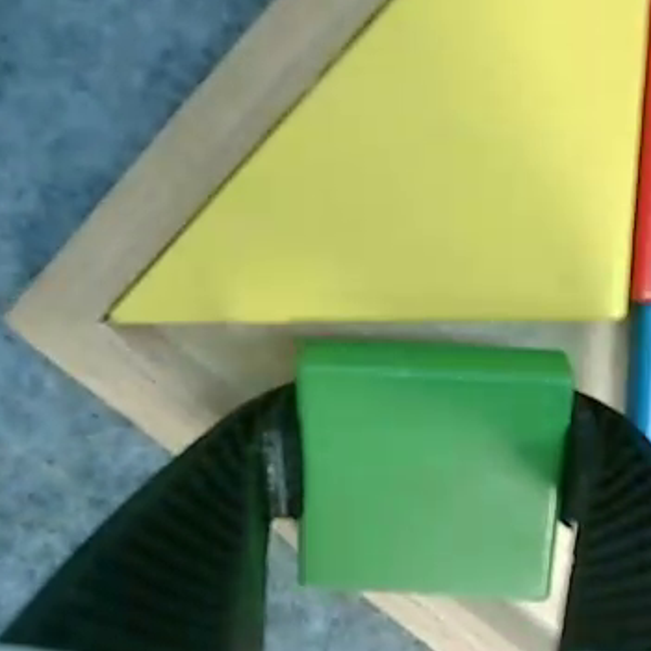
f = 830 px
Operator: Is the green square block's width bigger than 0.6 in? True or false?
Robot: true
Operator: If I'm looking through this camera, how far away is the large yellow triangle in inches?
Robot: 4 in
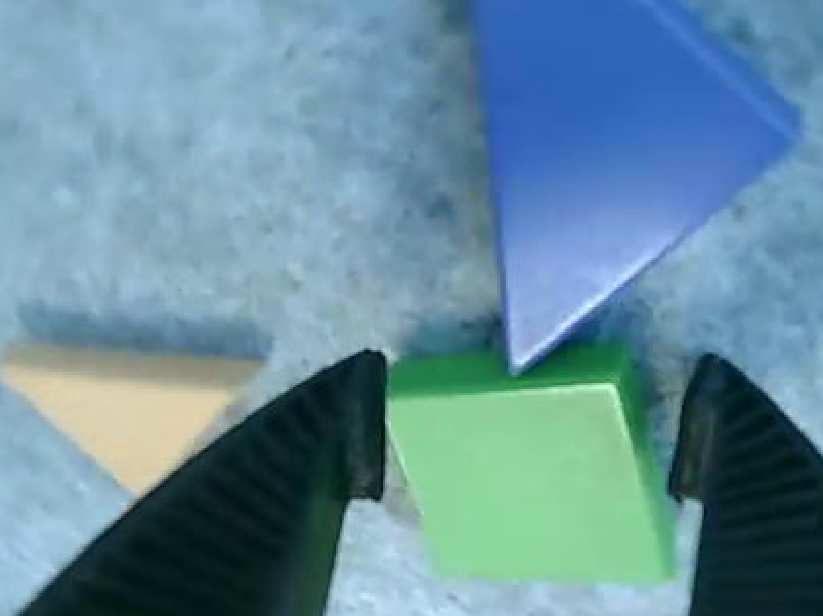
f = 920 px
Operator: Is the green square's width bigger than 2.3 in? True or false?
Robot: false
Operator: If I'm looking through this camera, how far away is the dark blue triangle at x=598, y=113 in inches?
Robot: 4 in
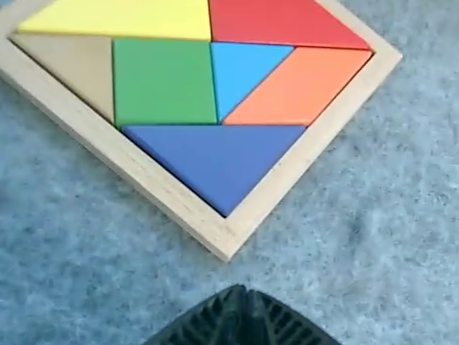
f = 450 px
Operator: If I'm looking through this camera, how far away is the red triangle at x=271, y=8 in inches?
Robot: 7 in
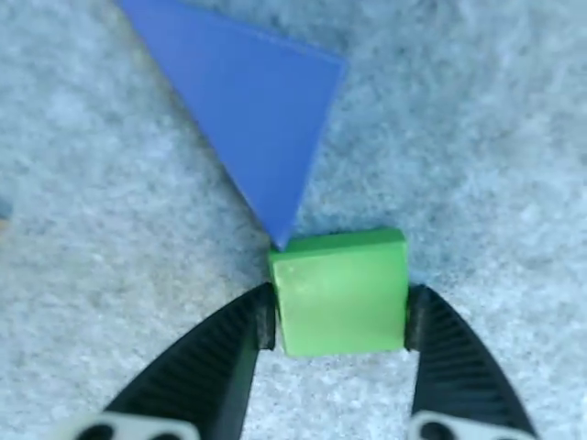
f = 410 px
Operator: If I'm looking through this camera, how far away is the green square in inches?
Robot: 4 in
